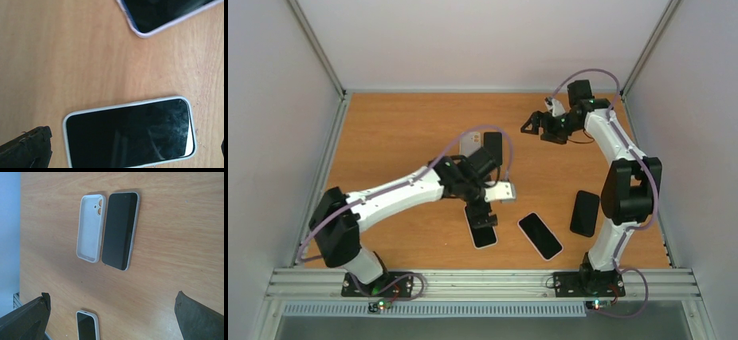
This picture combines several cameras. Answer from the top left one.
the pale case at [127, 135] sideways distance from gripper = left 1.2 cm
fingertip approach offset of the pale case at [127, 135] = 9.1 cm
